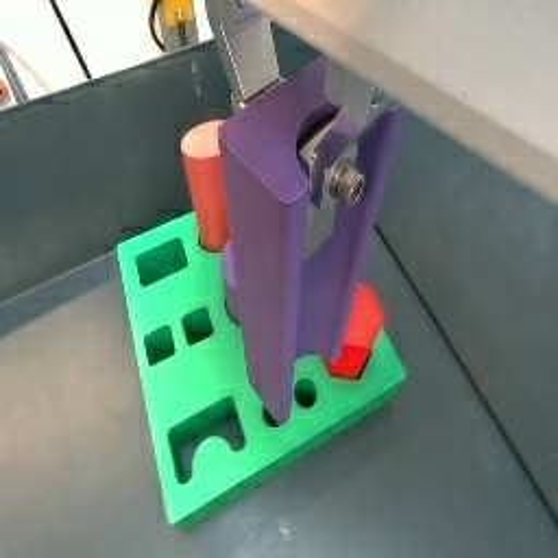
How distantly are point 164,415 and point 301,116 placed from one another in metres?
0.248

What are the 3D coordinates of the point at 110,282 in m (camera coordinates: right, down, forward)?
(-0.201, 0.003, 0.418)

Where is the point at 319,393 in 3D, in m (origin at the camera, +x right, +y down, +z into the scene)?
(0.043, 0.079, 0.312)

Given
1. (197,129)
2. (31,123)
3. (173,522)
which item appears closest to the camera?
(173,522)

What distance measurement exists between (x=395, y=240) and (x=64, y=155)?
39.1cm

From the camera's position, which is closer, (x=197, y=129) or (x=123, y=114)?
(x=197, y=129)

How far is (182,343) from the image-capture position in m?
0.331

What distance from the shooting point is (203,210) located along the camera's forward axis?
0.335 metres

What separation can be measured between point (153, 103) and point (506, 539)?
0.483m

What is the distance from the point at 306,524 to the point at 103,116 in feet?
1.225

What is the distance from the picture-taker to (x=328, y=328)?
22.3cm

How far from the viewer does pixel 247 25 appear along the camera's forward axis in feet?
0.408

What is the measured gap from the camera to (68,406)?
35.4 cm

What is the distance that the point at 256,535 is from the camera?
1.011 feet

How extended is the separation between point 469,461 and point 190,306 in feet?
0.994

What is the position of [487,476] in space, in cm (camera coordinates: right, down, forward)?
(21.0, 14.5, 32.9)

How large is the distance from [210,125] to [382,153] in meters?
0.211

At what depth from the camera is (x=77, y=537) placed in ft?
1.002

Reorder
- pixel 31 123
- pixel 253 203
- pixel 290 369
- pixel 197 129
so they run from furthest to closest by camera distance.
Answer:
pixel 31 123, pixel 197 129, pixel 290 369, pixel 253 203

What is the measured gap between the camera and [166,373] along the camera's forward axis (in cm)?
31.8

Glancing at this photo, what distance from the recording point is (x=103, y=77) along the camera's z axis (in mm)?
354

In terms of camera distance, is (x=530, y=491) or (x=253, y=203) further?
(x=530, y=491)

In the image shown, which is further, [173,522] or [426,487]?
[426,487]
